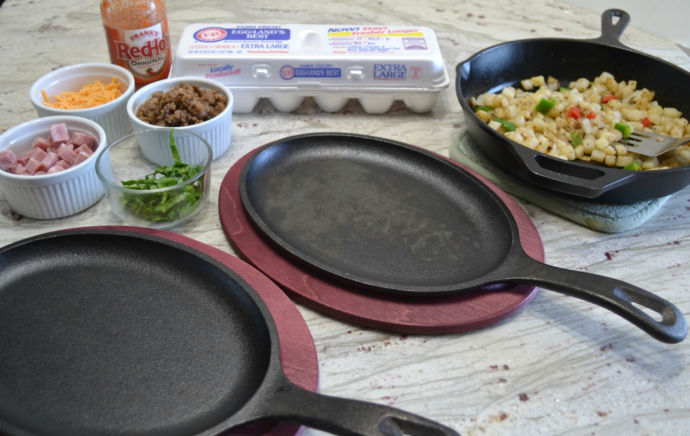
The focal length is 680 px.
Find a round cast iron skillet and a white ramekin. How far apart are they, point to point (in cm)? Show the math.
Round cast iron skillet: at (408, 226), depth: about 59.4 cm
White ramekin: at (204, 129), depth: about 63.5 cm
Offset in the image plane: about 20.8 cm
Depth offset = 63.5 - 59.4 = 4.1 cm
Straight-line distance = sqrt(offset in the image plane^2 + depth offset^2) = sqrt(20.8^2 + 4.1^2) = 21.2 cm
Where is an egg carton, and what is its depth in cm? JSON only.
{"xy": [317, 64], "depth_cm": 71.4}
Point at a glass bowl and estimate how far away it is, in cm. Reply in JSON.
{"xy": [158, 197], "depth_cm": 57.0}
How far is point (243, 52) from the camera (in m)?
0.713
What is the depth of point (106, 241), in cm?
55.3
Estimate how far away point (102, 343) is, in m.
0.496
